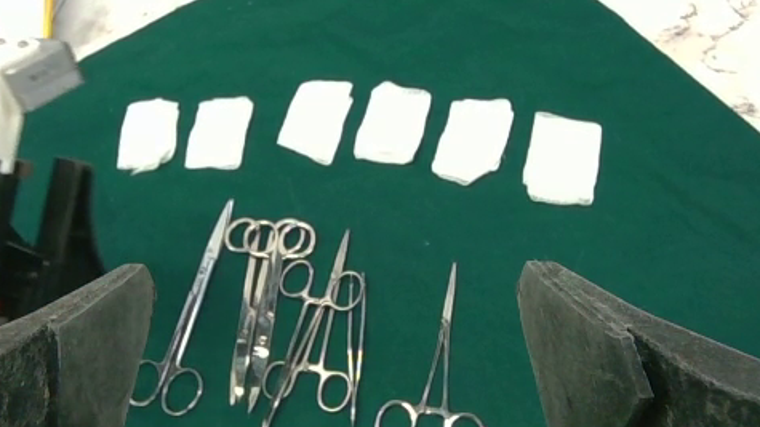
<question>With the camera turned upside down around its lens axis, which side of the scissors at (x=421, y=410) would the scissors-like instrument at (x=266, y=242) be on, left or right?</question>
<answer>right</answer>
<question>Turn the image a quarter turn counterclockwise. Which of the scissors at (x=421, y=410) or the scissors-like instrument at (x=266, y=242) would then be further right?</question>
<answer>the scissors</answer>
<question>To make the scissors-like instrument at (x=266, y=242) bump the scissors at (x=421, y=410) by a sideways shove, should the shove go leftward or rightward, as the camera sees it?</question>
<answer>rightward</answer>
